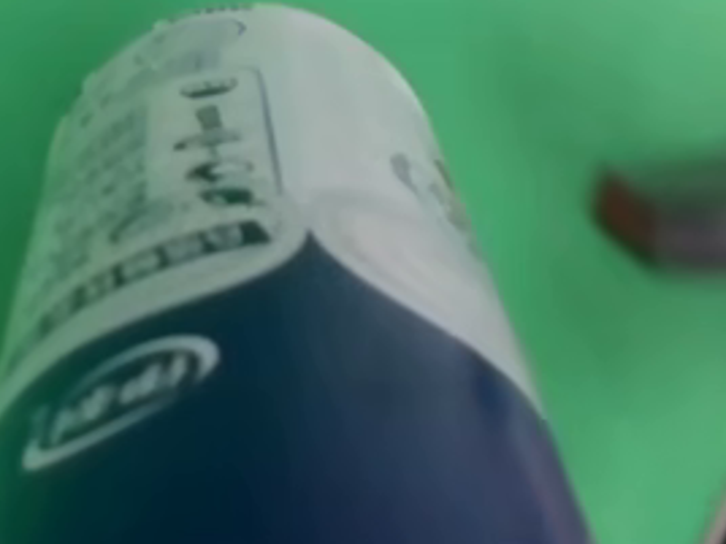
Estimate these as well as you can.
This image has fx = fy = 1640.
**Question:** Judging by depth only, is pixel x=640, y=74 nearer to the viewer than pixel x=6, y=144?
**Answer:** No.

**Question:** Estimate the camera's range to pixel x=548, y=258.
**Answer:** 50.0 centimeters.

**Question:** I want to know how far pixel x=499, y=101 is from the camera.
**Answer:** 49.4 centimeters.

**Question:** What depth would a depth sensor at the camera report for pixel x=1, y=79?
**Answer:** 38.5 centimeters.

**Question:** Is pixel x=442, y=9 farther from the camera than pixel x=50, y=66, or is it the other way around?
**Answer:** Pixel x=442, y=9.

**Question:** What is the distance between pixel x=6, y=144 and pixel x=499, y=101, measured point to point?
**Answer:** 16.7 centimeters.

**Question:** What is the distance between pixel x=1, y=79 and pixel x=50, y=66, measured point to point?
**Answer:** 1.4 centimeters.

**Question:** Compute the norm of the vector from pixel x=442, y=9 to pixel x=548, y=258.
**Answer:** 8.1 centimeters.

